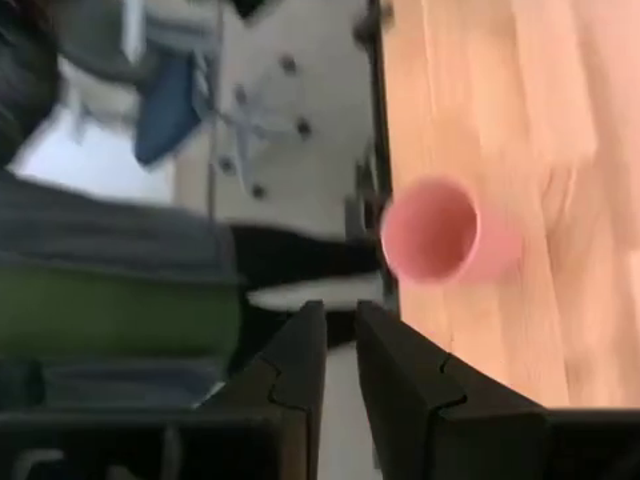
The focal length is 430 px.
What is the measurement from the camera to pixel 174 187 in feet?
7.838

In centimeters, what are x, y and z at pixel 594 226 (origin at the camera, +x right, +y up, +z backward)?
(21.0, 1.1, -33.7)

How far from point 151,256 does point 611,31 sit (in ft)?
2.145

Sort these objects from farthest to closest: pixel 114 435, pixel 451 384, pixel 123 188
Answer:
pixel 123 188
pixel 451 384
pixel 114 435

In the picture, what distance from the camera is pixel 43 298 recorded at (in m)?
0.587

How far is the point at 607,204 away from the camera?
333 mm

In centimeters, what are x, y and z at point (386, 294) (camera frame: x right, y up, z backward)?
(7.1, -5.9, -47.1)

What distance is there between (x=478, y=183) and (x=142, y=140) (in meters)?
1.558

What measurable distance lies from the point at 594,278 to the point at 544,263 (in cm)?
3.7

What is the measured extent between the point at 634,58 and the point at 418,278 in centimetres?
23.3

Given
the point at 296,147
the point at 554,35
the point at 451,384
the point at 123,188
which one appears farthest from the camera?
the point at 123,188

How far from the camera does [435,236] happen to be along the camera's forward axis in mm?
383

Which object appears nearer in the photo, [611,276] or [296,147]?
[611,276]

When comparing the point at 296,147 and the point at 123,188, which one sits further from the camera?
the point at 123,188

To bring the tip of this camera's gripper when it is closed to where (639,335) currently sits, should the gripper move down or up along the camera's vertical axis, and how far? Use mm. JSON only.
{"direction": "down", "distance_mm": 47}

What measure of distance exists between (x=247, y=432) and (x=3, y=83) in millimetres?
817

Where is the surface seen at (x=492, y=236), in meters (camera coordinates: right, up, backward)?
(0.127, 0.002, -0.323)

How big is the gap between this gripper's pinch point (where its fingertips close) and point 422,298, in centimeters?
34.5

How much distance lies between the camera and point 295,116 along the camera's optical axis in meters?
1.867

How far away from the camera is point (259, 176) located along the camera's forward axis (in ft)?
6.531

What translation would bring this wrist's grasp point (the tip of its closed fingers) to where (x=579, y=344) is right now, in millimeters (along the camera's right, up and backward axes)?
(191, -60, -223)

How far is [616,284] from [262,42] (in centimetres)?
215.2

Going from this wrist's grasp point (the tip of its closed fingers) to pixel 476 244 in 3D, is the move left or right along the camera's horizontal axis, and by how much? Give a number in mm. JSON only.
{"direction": "right", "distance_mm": 99}

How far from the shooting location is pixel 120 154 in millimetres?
2180

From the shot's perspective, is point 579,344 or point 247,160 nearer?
point 579,344

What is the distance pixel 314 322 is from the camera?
9.0 cm

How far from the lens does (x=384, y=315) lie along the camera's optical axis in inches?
3.74
